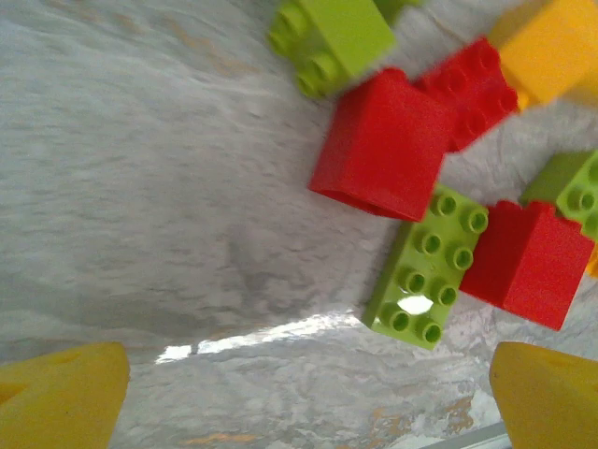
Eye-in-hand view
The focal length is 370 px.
If the gripper moved sideways into the lime green lego at x=414, y=296, which side of the gripper, right or left, would trail behind the contact, as the camera sees it?
left

Turned upside down, would this picture show the lime green lego at x=414, y=296 on the gripper's left?
yes

Printing this photo line by line beginning at the top, would the orange-yellow brick at x=545, y=39 start printing earlier than the lime green lego at x=414, y=296?
yes

